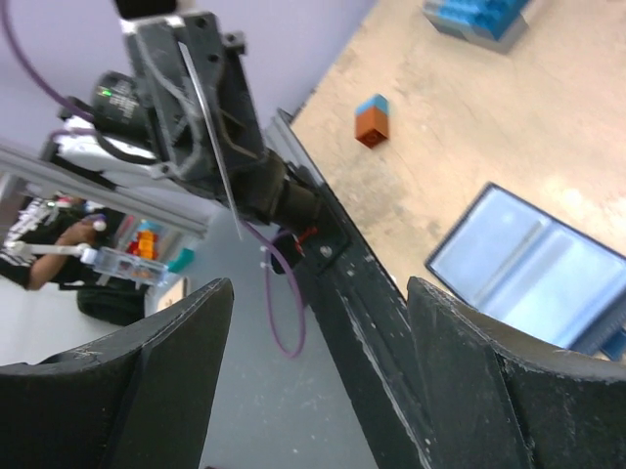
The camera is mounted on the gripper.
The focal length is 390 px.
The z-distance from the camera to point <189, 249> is 86 cm.
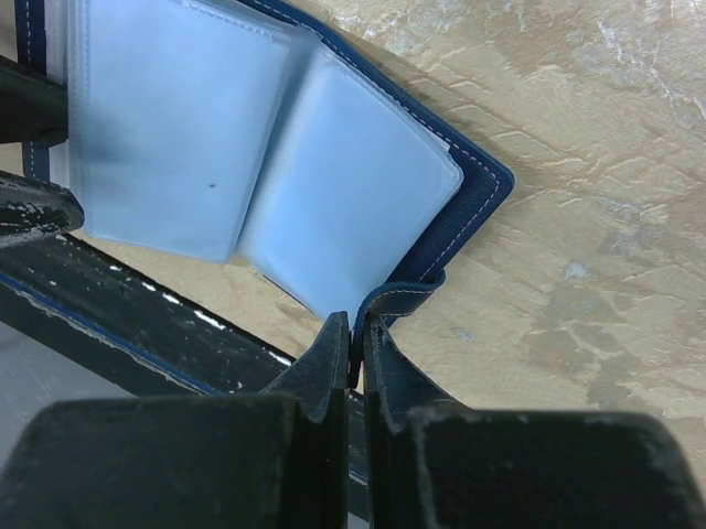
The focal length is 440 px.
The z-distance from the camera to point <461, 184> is 14 cm.
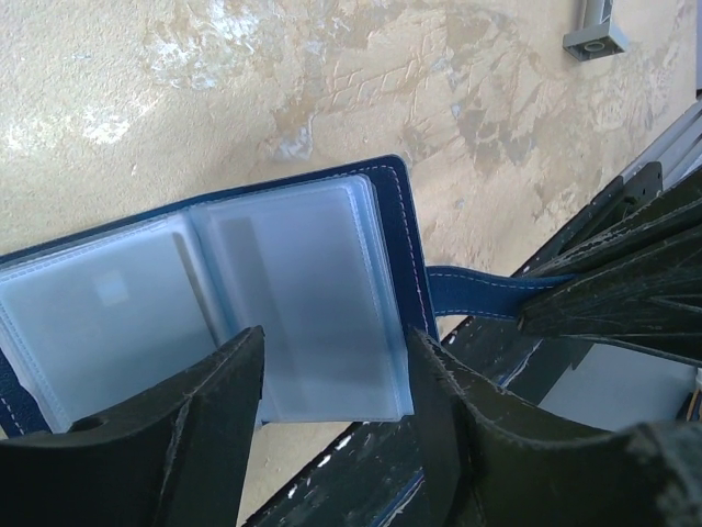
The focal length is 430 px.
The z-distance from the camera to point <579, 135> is 34 cm.
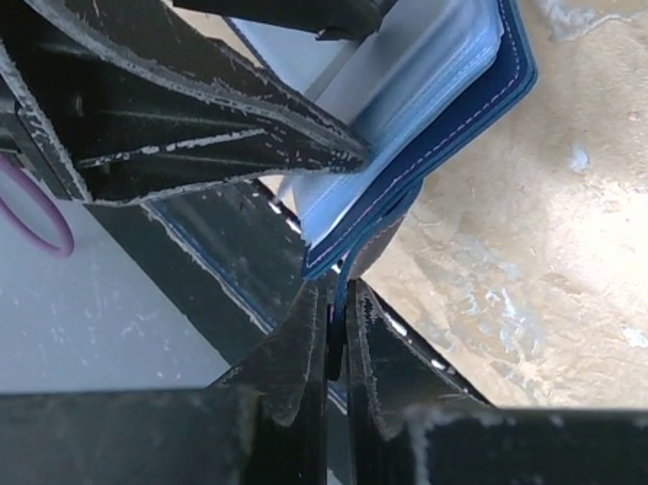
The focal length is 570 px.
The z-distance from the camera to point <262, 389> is 8 cm.
